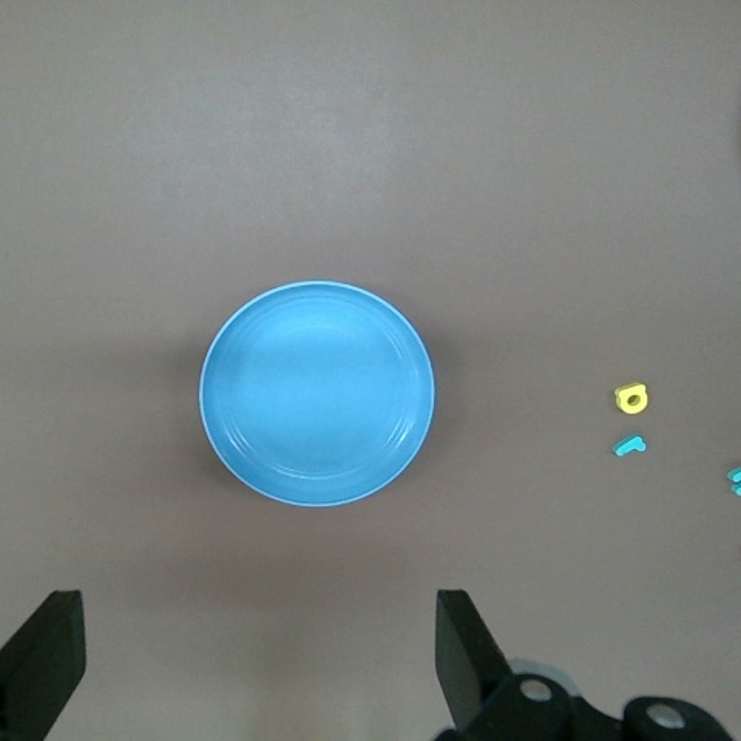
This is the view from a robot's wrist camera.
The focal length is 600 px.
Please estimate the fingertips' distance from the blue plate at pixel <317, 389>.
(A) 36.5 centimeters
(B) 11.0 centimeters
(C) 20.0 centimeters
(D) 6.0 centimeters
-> (A)
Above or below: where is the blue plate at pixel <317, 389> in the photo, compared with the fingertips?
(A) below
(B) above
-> (B)
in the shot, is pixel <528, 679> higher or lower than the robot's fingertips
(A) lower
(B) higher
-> (A)
